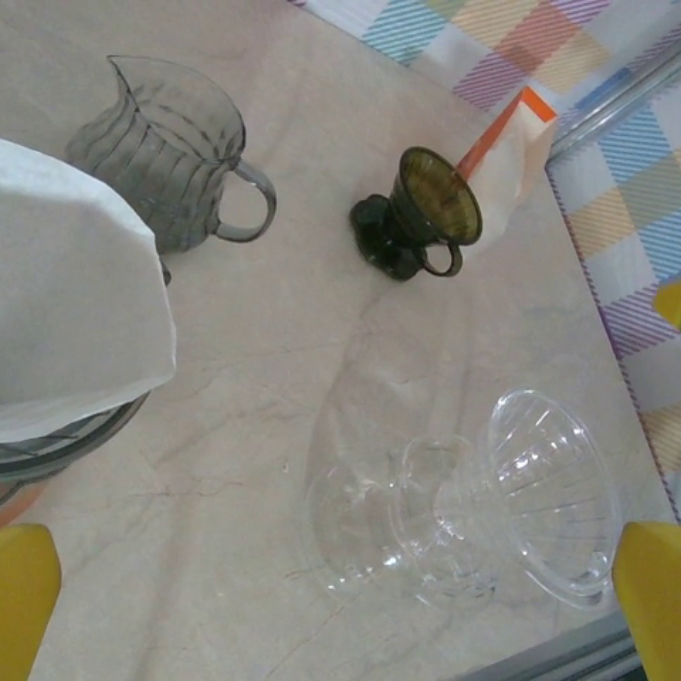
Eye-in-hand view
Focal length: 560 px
Direction to move the gripper sideways, toward the grey-rimmed holder near (x=13, y=461): left.
From the camera's view, the grey jug is located, with respect to the hand, on the left.
The gripper backs away from the white filter by moving to the right.
Gripper direction (vertical, image) to get away from the grey jug: down.
the grey jug is the destination; in depth from the camera, the white filter goes farther
